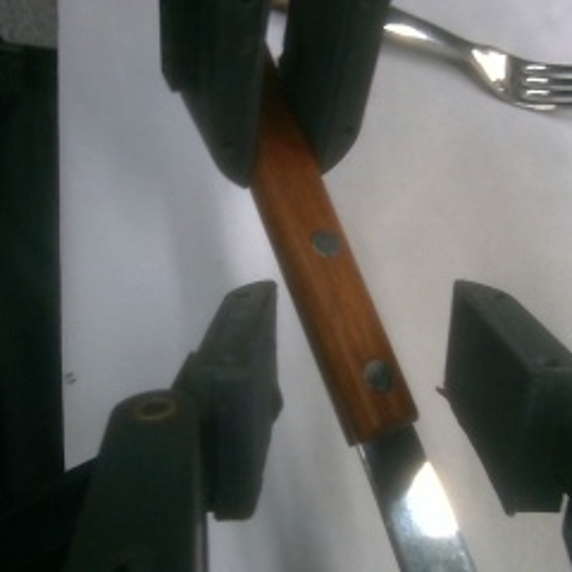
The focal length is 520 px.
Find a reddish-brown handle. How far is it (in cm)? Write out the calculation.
Pixel: (375, 406)
Opposite edges: (283, 266), (347, 240)
Size in the image = √((347 − 283)² + (266 − 240)²) = 69 px
Actual size ≈ 1.3 cm
Depth = focal length × actual size ÷ size in the image = 520 × 1.3 ÷ 69 = 9.8 cm
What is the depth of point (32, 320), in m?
0.177
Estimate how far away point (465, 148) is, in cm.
18.9
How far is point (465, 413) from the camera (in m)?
0.090
